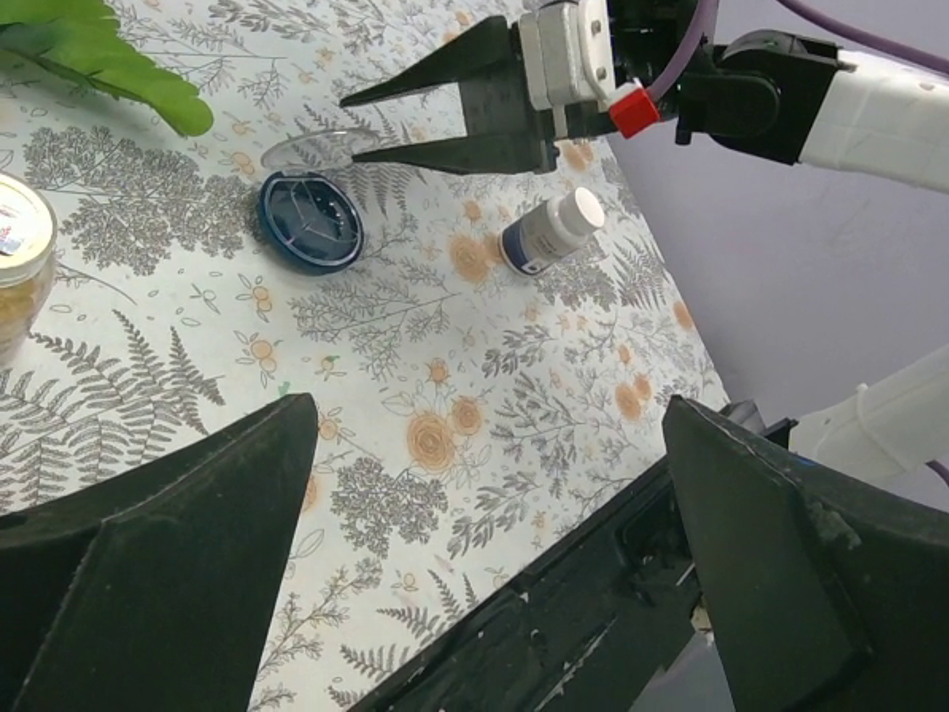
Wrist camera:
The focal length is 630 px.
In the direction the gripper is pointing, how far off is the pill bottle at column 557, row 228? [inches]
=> 12.6 in
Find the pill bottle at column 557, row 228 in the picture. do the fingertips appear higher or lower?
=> lower
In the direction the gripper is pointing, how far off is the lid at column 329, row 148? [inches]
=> 12.6 in
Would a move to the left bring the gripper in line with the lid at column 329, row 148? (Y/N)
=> Y
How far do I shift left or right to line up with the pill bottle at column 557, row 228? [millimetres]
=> 50 mm right
